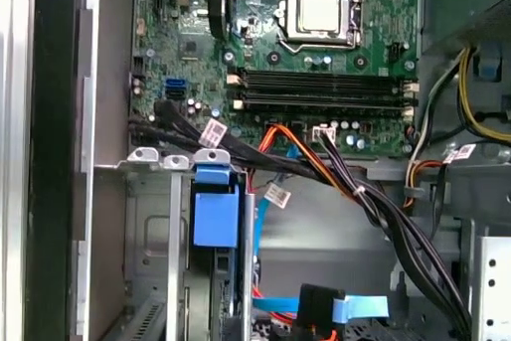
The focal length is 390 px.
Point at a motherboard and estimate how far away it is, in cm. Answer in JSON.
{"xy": [258, 32], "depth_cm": 33.8}
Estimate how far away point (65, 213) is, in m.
0.176
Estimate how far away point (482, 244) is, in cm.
19.4
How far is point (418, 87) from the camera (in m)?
0.324
